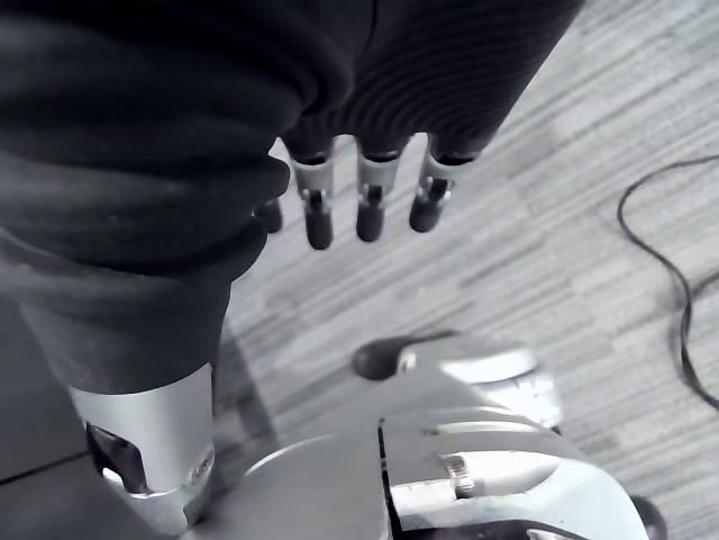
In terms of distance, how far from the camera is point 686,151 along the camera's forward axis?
508 mm

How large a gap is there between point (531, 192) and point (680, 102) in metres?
0.247

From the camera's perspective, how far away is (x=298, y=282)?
68.6cm

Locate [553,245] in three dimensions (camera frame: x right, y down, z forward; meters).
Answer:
(0.330, -0.064, 0.557)

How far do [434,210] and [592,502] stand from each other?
5.44 inches

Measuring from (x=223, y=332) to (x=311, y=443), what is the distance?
62.5cm

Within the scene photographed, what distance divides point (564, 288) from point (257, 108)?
61.5cm

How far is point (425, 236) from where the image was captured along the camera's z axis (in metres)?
0.622

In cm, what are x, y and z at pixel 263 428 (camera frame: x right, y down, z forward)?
(-17.2, 28.4, 68.1)

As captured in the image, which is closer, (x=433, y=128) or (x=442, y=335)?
(x=433, y=128)

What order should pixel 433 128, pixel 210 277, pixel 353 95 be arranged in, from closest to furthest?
pixel 210 277, pixel 353 95, pixel 433 128

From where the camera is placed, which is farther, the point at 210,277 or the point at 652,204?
the point at 652,204

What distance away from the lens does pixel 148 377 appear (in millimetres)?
59

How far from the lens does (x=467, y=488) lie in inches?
4.61

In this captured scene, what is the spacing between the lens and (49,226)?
40 millimetres

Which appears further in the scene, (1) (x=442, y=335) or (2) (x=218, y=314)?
(1) (x=442, y=335)

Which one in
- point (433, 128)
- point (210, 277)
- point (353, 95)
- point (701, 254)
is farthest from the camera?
point (701, 254)

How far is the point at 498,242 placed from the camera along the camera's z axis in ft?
1.909

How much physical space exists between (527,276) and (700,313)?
0.772ft

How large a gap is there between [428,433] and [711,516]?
0.644m

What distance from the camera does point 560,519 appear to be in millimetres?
107

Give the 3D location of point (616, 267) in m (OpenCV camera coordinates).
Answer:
(0.410, -0.028, 0.528)

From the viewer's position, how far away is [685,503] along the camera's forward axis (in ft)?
1.579
